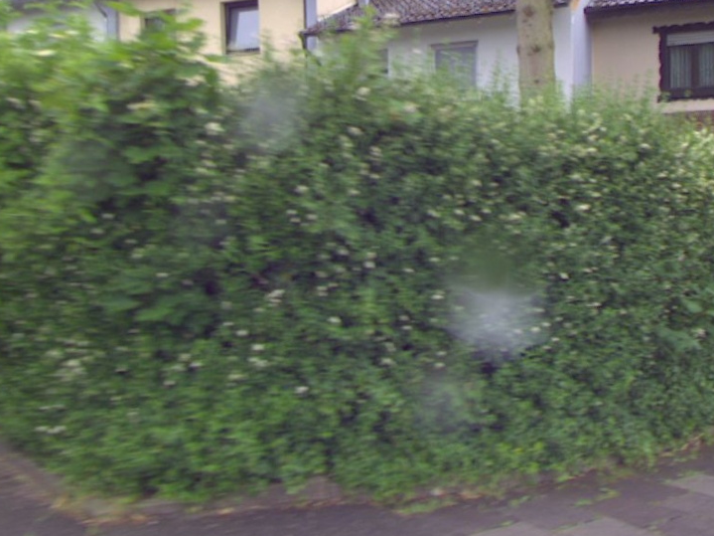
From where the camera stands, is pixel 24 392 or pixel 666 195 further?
pixel 666 195

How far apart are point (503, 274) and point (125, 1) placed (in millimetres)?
2462

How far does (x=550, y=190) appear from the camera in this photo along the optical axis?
19.1 feet

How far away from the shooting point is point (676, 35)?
20.9 m

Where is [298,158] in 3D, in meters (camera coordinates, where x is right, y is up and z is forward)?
(-0.30, 0.54, 4.98)

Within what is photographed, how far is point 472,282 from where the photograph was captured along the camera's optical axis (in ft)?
20.0

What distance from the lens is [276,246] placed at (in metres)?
5.09

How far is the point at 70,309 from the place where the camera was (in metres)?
5.18

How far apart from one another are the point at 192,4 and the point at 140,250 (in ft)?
4.42

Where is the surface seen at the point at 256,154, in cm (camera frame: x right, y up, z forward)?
(-51, 56, 501)

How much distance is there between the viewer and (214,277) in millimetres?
5191

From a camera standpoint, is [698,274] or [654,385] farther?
[698,274]

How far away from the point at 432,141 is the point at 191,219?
1377 mm

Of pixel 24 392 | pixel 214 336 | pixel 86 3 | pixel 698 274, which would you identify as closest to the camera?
pixel 214 336

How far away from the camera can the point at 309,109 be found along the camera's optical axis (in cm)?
500

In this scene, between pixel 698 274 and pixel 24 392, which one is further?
pixel 698 274

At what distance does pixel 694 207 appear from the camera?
6848mm

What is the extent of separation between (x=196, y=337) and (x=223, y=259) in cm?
43

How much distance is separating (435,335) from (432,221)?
23.9 inches

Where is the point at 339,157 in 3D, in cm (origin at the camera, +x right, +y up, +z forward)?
(-10, 55, 508)

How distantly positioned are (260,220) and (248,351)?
0.65 m

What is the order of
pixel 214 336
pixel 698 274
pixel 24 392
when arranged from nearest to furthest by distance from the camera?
pixel 214 336
pixel 24 392
pixel 698 274

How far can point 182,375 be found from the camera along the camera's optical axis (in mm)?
5080
